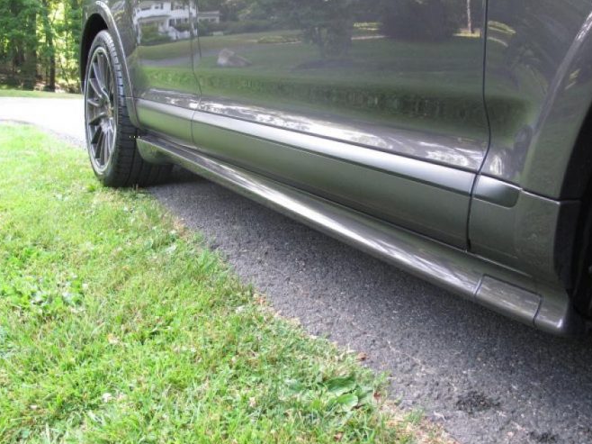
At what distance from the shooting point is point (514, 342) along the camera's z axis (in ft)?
5.84

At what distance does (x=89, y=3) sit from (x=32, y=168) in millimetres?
1167

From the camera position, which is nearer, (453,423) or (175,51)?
(453,423)

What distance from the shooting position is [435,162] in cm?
137

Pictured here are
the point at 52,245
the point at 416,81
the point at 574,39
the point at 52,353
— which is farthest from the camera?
the point at 52,245

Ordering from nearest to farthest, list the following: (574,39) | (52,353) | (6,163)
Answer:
1. (574,39)
2. (52,353)
3. (6,163)

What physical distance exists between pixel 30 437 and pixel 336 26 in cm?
131

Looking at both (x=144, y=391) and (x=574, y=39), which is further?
(x=144, y=391)

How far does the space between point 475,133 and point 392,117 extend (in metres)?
0.27

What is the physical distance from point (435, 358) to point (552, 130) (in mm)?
829

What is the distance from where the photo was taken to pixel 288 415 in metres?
1.45

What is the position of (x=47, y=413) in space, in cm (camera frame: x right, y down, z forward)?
(-62, 48, 149)

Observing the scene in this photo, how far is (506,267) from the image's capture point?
4.24 ft

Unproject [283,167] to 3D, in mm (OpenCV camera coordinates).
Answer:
(-39, -177, 1934)

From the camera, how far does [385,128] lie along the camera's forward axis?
5.02 feet

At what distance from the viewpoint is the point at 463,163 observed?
130 centimetres

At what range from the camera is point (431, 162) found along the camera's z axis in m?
1.38

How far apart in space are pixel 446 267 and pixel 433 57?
492mm

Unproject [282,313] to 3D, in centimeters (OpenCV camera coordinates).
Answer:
(-5, 31, 199)

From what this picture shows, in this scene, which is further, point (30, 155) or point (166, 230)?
point (30, 155)

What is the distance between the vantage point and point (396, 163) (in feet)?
4.81

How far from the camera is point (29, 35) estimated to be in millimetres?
23060

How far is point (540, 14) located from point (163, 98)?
2.04 metres
